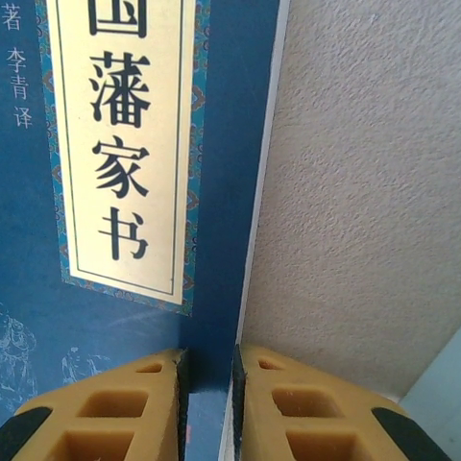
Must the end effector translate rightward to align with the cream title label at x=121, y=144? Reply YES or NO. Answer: NO
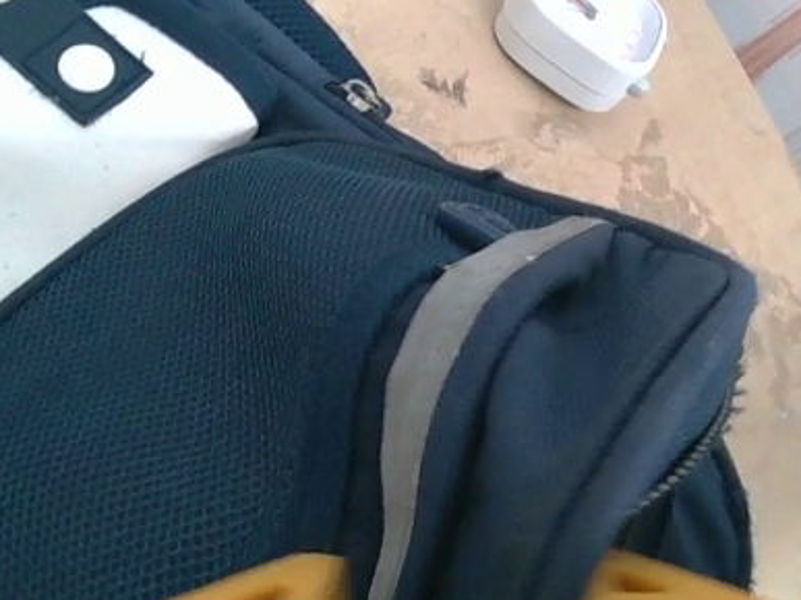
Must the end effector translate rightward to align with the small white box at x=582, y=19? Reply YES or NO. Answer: YES
